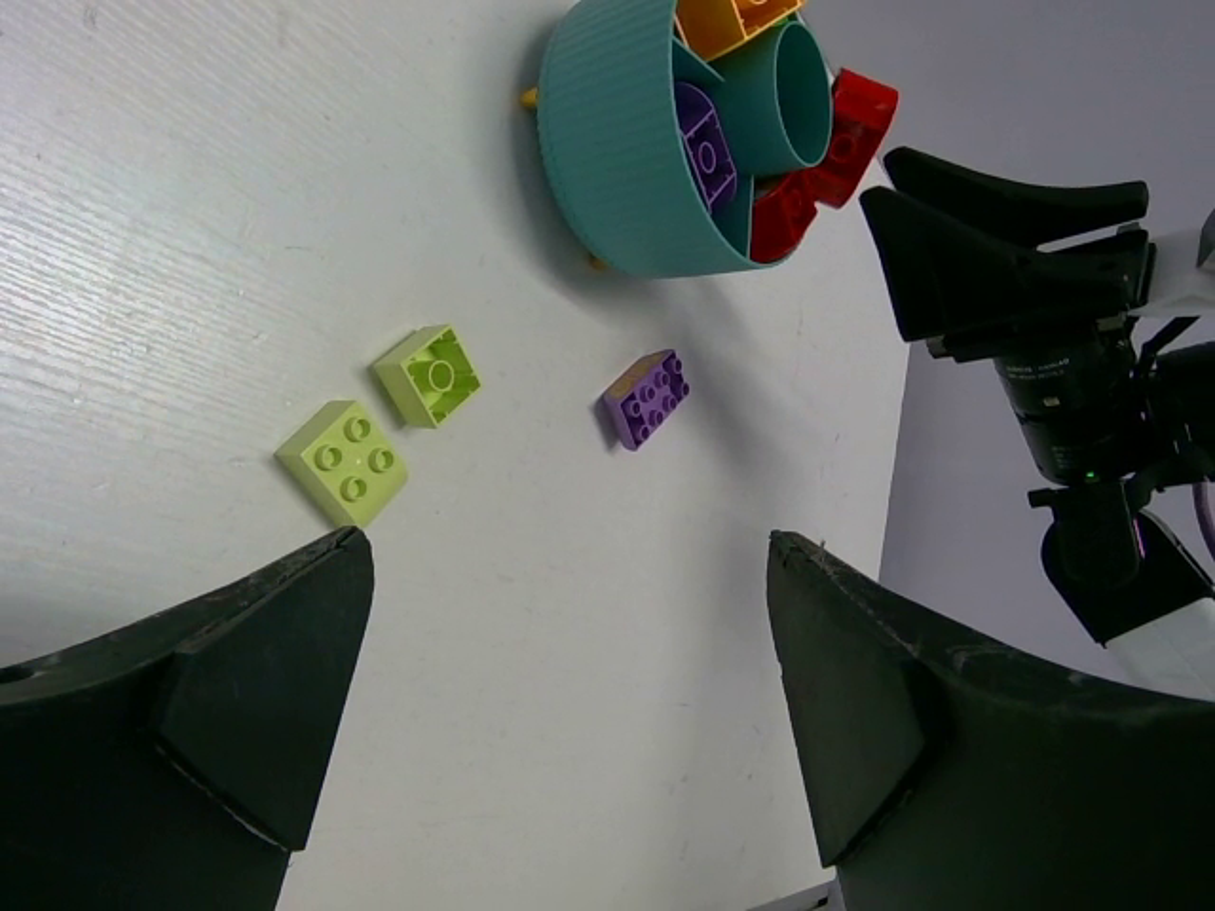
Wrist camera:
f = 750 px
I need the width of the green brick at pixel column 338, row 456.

Close to 43 mm.

